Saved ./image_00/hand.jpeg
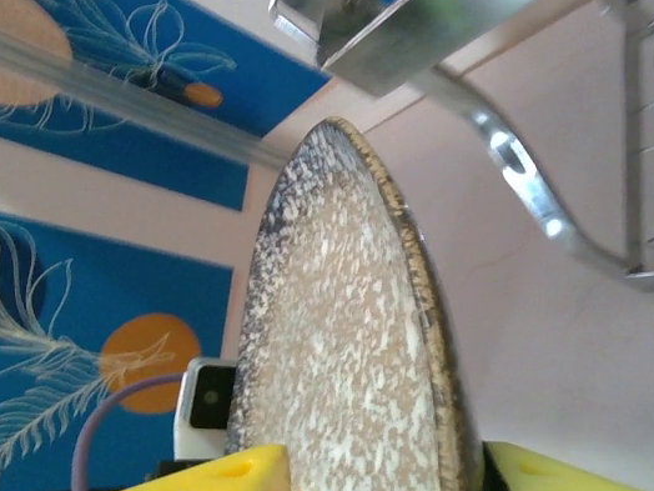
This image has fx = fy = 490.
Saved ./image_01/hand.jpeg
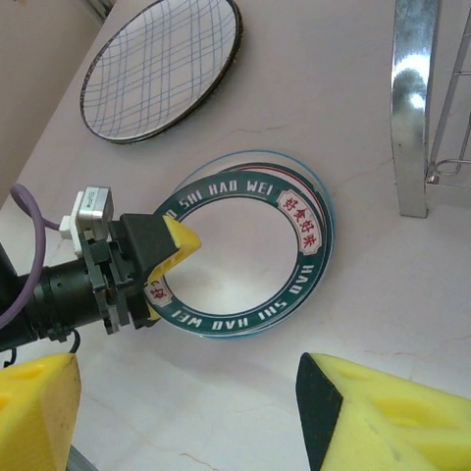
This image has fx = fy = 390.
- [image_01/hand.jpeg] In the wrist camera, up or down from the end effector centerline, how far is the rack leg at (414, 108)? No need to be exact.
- Target offset 0.04 m up.
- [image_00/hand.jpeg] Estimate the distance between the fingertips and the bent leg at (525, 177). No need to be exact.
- Around 0.26 m, I'd say.
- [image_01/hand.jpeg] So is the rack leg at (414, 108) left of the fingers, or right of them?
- Right for the rack leg at (414, 108).
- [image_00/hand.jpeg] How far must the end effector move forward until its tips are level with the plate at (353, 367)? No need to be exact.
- The plate at (353, 367) is 0.06 m ahead.
